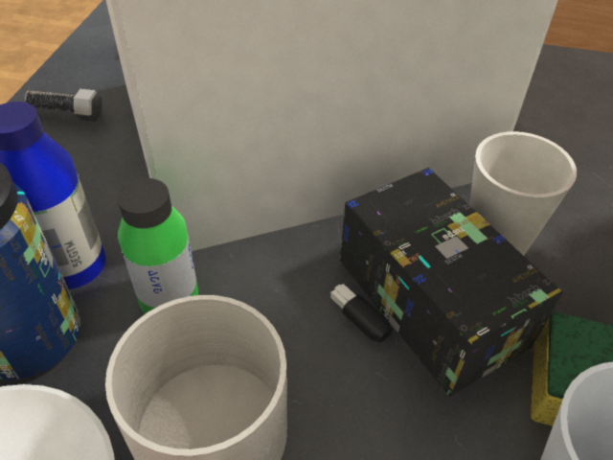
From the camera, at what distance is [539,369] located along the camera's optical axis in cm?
37.8

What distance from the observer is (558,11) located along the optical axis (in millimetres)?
857

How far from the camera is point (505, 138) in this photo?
1.430ft

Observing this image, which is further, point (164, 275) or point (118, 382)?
point (164, 275)

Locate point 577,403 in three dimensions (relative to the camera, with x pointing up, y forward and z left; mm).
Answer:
(-90, 311, -139)

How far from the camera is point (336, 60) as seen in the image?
38.0 centimetres

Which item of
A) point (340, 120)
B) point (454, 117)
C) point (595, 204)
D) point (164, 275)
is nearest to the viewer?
point (164, 275)

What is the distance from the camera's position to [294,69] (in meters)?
0.374

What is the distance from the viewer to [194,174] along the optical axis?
408mm

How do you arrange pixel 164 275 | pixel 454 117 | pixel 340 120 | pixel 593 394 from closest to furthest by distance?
pixel 593 394, pixel 164 275, pixel 340 120, pixel 454 117

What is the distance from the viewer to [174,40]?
0.334 meters

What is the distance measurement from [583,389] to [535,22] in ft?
0.816

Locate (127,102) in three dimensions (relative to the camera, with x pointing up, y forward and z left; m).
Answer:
(0.124, 0.587, 0.174)

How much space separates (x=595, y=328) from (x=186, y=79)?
0.291 m

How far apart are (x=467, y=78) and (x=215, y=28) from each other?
0.621 feet

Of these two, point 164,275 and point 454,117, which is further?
point 454,117

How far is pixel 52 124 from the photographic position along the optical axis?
0.562 meters

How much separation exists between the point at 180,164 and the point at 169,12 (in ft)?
0.345

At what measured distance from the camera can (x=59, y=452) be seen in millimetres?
348

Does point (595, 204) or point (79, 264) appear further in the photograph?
point (595, 204)

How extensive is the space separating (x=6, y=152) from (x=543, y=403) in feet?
1.146

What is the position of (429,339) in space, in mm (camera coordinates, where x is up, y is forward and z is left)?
(-69, 378, -77)

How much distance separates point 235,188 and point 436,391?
0.194m
